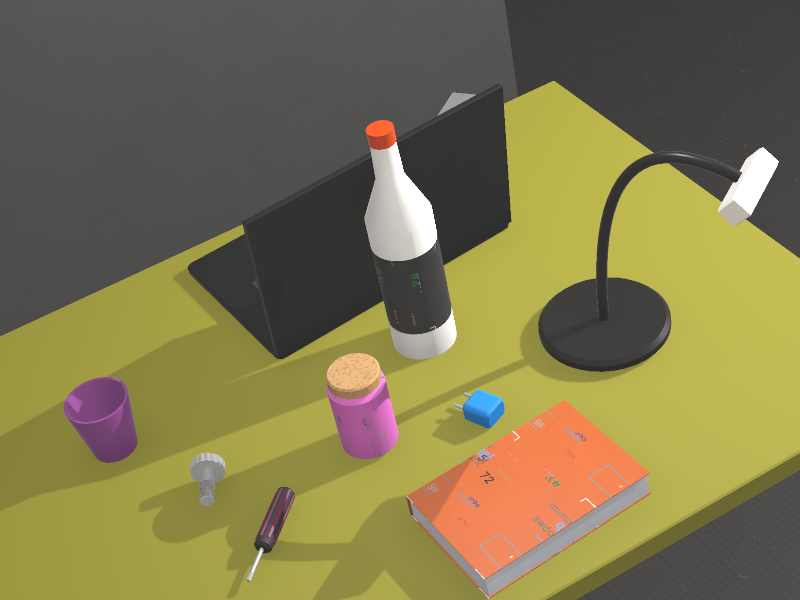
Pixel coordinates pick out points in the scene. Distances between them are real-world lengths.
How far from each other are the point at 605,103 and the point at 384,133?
7.228ft

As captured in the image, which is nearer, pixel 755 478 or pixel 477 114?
pixel 755 478

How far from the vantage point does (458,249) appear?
1.815 metres

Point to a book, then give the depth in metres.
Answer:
[528, 497], 1.466 metres

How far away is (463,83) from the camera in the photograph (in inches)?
86.33

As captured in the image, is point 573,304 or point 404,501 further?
point 573,304

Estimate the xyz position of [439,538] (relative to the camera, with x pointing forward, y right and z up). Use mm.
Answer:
(1471, 40, -242)

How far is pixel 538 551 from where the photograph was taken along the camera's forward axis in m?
1.426

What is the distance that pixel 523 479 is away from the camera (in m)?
1.485

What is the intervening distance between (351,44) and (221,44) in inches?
7.89

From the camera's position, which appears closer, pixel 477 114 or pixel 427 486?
pixel 427 486

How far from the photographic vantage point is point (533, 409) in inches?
63.04

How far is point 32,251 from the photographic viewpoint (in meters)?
1.982

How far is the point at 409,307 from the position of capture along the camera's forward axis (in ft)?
5.386

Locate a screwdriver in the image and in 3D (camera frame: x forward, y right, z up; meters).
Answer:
(272, 524), at (1.512, -0.133, -0.234)

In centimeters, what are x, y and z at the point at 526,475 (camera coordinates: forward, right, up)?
(148.9, 13.0, -18.0)

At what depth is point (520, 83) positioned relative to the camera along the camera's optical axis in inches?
148.44

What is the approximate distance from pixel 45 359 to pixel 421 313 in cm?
49.9

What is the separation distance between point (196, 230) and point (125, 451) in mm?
524
